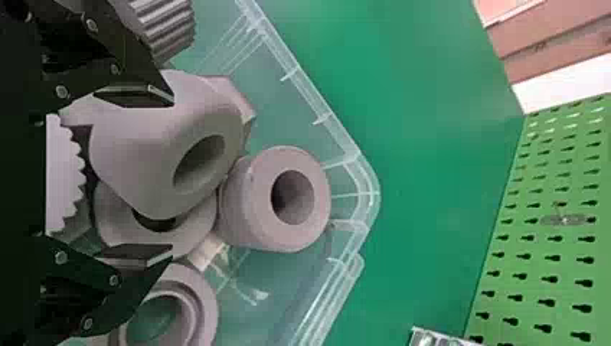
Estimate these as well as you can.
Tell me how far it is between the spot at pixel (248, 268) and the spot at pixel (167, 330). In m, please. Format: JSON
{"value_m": 0.095}
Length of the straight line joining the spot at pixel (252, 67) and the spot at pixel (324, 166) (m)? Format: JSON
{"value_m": 0.117}
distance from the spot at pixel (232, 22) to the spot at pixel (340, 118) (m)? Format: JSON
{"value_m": 0.267}
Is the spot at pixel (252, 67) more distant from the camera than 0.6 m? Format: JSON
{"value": false}
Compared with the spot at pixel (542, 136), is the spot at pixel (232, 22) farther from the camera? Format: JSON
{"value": false}
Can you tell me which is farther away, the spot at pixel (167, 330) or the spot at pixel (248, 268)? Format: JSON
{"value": "spot at pixel (248, 268)"}
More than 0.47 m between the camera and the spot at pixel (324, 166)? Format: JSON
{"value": false}
